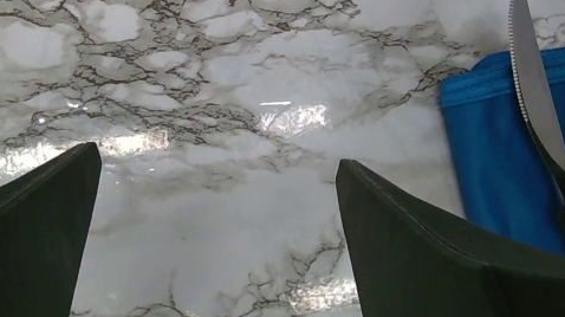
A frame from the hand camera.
TCP approach distance the silver serrated knife: 9.2 cm.
the napkin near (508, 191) distance from viewpoint: 25.2 cm.
the silver serrated knife lateral position vs fingertips: 16.7 cm right.
